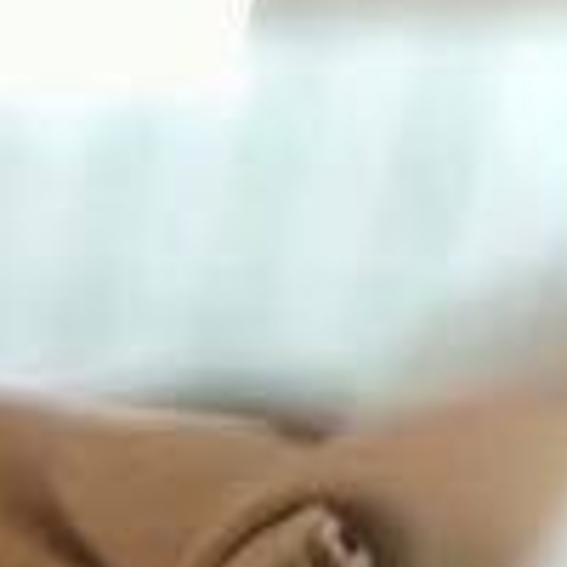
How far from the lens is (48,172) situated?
24.82 inches

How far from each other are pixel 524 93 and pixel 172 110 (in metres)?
0.162

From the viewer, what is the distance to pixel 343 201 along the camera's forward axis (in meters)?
0.570

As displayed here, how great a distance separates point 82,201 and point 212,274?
0.268 ft

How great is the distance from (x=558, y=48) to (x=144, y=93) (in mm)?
190

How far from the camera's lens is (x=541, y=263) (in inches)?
20.92

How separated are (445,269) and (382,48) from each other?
104 mm

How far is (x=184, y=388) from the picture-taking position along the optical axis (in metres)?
0.570

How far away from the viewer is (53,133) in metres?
0.635

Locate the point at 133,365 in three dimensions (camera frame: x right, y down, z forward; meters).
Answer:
(-0.068, 0.037, 0.585)

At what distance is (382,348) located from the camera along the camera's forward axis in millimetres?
547

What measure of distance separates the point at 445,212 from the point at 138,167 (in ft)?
0.491

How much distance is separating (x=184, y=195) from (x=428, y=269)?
0.122 meters

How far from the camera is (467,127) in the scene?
0.556 m

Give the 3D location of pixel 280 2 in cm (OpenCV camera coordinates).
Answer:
(-0.2, -12.9, 61.8)

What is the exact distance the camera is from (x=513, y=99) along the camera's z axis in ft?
1.809

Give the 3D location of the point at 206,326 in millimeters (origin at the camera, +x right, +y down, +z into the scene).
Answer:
(-34, 19, 578)

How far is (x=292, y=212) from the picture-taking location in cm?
57.7
